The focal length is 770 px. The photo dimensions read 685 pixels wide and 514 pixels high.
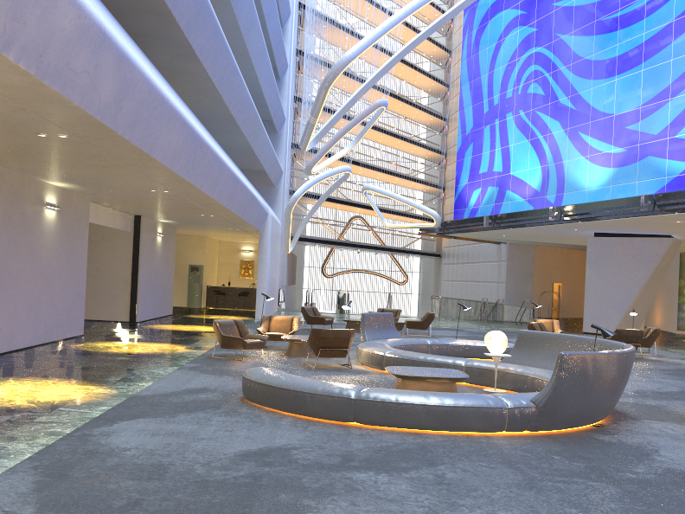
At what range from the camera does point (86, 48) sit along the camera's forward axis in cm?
788

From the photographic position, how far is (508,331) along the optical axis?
29.4 meters

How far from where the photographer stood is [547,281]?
4549 cm

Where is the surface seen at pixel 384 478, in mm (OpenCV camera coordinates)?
(363, 1915, 6597)

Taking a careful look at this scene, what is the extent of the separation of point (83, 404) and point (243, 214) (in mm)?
14764

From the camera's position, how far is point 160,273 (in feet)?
89.7

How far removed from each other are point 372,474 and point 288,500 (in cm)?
114

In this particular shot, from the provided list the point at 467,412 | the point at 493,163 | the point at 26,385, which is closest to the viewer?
the point at 467,412

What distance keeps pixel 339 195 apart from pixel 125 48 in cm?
3770

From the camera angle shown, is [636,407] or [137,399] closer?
[137,399]

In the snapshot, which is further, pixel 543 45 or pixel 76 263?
pixel 543 45

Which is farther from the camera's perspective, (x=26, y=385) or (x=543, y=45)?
(x=543, y=45)

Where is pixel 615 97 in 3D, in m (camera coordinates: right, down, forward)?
(9.81, -5.73, 27.89)

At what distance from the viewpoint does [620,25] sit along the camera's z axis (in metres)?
27.9

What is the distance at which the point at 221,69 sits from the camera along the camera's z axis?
1749 cm

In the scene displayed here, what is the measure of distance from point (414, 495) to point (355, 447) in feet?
5.54

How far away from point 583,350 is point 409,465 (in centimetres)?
589

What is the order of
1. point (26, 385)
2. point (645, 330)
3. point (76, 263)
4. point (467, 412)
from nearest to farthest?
point (467, 412) → point (26, 385) → point (76, 263) → point (645, 330)

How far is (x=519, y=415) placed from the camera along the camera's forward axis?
8767 mm

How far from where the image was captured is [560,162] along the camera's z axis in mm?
30952

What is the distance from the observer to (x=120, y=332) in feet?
66.5

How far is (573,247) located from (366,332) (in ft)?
106

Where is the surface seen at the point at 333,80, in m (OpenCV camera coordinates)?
(-0.26, -5.00, 21.85)
